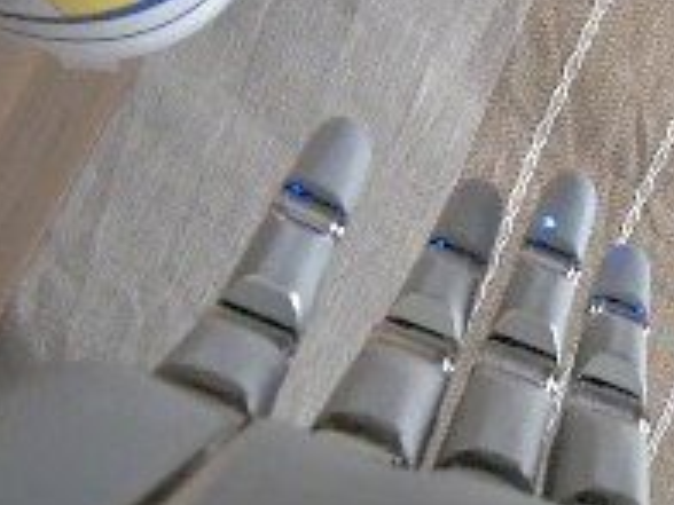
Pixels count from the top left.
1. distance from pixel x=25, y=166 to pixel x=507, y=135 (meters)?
Around 0.345 m.
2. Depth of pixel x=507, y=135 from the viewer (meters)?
Around 0.665 m.
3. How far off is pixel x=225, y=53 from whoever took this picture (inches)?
Around 26.1 in.
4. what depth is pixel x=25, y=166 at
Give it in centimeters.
Around 56.2 cm.
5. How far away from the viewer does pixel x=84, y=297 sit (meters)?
Around 0.679 m.
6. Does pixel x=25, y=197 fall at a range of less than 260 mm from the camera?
No.
